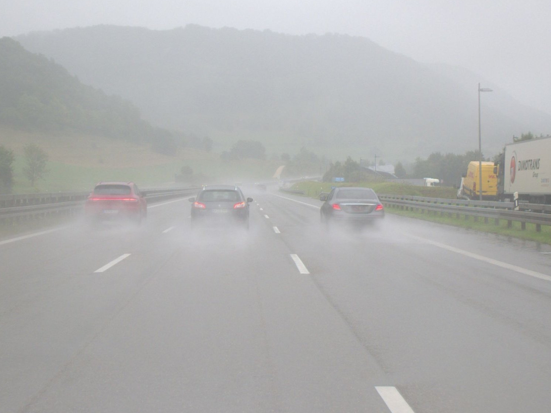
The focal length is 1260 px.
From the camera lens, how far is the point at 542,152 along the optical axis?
6219 centimetres

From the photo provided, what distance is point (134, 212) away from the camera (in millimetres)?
42158

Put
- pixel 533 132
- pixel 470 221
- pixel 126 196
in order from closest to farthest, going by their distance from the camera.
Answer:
1. pixel 126 196
2. pixel 470 221
3. pixel 533 132

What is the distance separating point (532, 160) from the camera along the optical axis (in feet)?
203

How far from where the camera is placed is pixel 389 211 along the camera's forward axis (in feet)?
128

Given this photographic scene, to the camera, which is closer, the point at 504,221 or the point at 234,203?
the point at 234,203

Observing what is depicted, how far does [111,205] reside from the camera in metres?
42.4

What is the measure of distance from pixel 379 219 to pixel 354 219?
0.76 metres

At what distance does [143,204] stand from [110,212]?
117cm

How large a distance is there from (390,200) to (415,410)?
30349mm

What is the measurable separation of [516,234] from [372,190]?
14.8ft

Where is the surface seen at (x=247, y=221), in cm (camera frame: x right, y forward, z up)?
(-80, 3640, -45)

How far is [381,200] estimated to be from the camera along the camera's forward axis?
38.9 m

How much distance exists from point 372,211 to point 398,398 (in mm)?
30014

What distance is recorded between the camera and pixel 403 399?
898 cm

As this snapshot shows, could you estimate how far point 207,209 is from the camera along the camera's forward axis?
36637 millimetres

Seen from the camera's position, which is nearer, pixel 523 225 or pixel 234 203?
pixel 234 203

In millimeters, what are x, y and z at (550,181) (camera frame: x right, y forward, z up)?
(13435, 62090, 1213)

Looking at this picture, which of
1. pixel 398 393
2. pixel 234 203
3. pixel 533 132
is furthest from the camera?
pixel 533 132

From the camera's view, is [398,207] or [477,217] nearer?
[398,207]

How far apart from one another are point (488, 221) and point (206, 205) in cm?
1336

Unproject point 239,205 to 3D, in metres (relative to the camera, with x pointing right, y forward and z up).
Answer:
(-1.03, 36.52, 0.03)

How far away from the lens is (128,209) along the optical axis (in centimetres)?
4228
